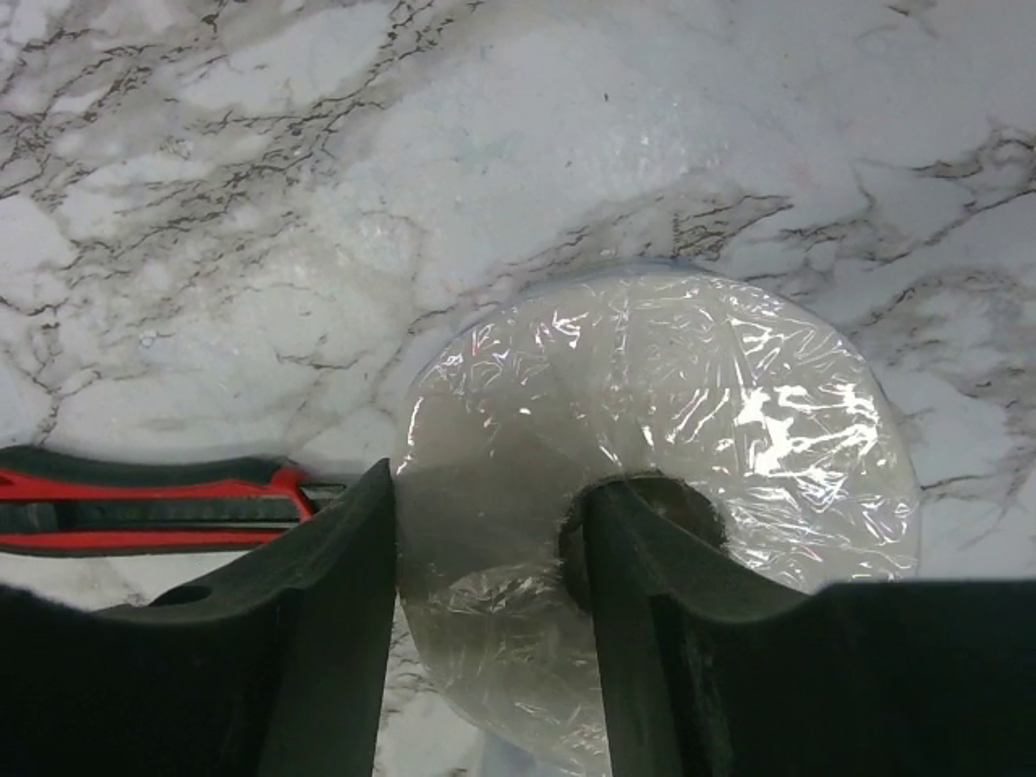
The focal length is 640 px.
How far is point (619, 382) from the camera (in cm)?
13.2
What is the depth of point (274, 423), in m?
0.237
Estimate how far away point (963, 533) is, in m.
0.231
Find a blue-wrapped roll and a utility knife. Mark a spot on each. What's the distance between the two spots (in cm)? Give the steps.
Blue-wrapped roll: at (747, 420), depth ≈ 13.1 cm
Utility knife: at (144, 502), depth ≈ 23.0 cm
Difference across the image ≈ 18.8 cm
Depth difference = 23.0 − 13.1 = 9.9 cm
Distance = √(difference across the image² + depth difference²) = √(18.8² + 9.9²) = 21.2 cm
